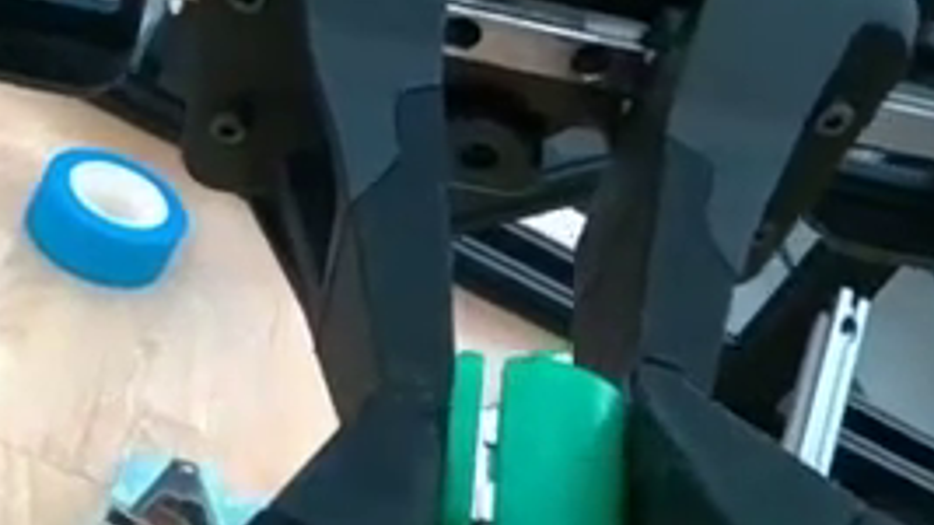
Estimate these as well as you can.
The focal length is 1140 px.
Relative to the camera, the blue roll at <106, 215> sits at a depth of 17.8 inches.
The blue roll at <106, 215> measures 2.3 inches across.
